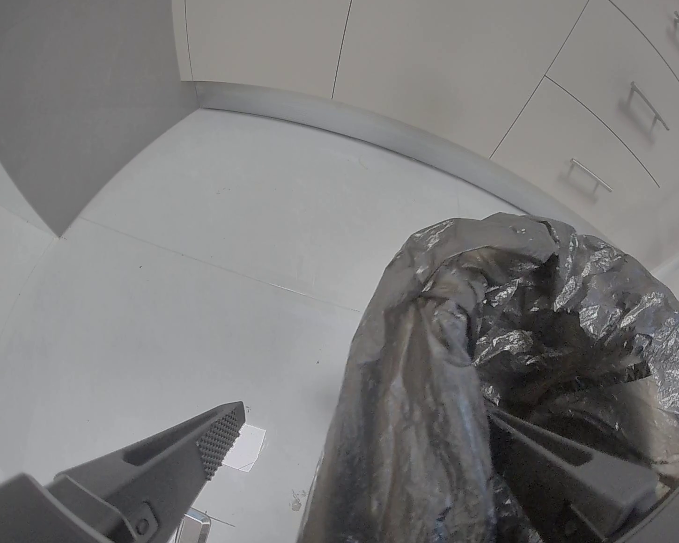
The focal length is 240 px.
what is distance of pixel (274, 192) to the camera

Its depth is about 44.9 cm.

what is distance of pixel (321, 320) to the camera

Its depth is about 33.0 cm.

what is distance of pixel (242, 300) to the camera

Its depth is about 32.5 cm.

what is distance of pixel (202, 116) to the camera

Its depth is about 57.2 cm.

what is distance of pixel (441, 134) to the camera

Its depth is about 47.5 cm.

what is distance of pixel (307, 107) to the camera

Its depth is about 55.0 cm.

